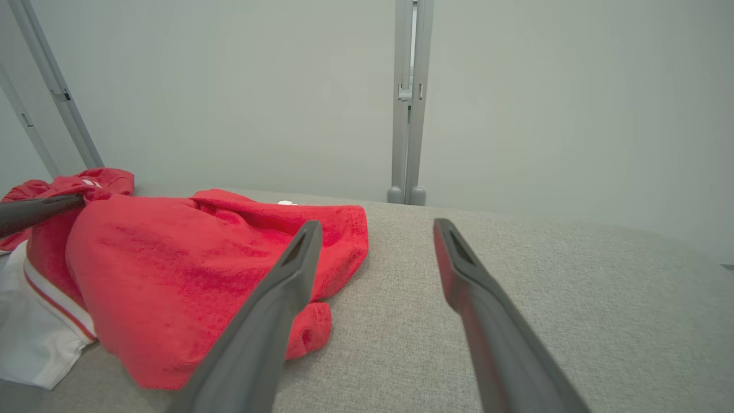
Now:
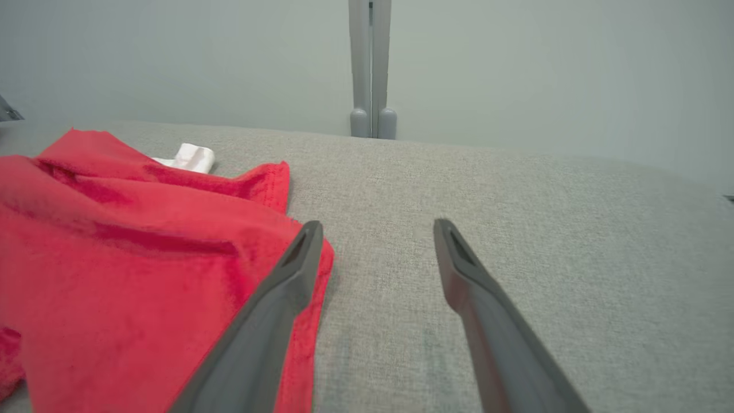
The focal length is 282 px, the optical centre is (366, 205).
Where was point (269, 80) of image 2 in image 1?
[326, 162]
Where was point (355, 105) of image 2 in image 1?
[392, 184]
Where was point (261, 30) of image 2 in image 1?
[326, 127]
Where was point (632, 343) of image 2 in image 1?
[620, 333]
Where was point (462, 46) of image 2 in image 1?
[479, 142]
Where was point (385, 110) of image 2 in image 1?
[416, 188]
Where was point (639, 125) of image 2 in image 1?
[629, 200]
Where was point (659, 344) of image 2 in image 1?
[640, 335]
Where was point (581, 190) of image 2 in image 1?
[578, 241]
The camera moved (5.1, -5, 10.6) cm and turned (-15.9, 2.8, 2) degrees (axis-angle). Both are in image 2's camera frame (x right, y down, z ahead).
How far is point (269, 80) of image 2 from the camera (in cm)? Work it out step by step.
Match in image 1: (326, 162)
Lens distortion: small
Corrected for the turn = (326, 162) rotated by (15.9, -2.8, -2) degrees = (305, 77)
Shift in x = 305 - 269 = 36 px
Pixels from centre = 305 - 366 = -61 px
Depth = (focal length · move right - pixels from centre · move ahead) / shift = (282 · 5.1 - (-61) · 10.6) / 36 = (1438.2 - (-646.6)) / 36 = 2084.8 / 36 = 57.9 cm
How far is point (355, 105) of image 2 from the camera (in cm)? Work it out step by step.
Match in image 1: (392, 184)
Lens distortion: small
Corrected for the turn = (392, 184) rotated by (15.9, -2.8, -2) degrees = (377, 101)
Shift in x = 377 - 355 = 22 px
Pixels from centre = 377 - 366 = 11 px
Depth = (focal length · move right - pixels from centre · move ahead) / shift = (282 · 5.1 - 11 · 10.6) / 22 = (1438.2 - 116.6) / 22 = 1321.6 / 22 = 60.1 cm
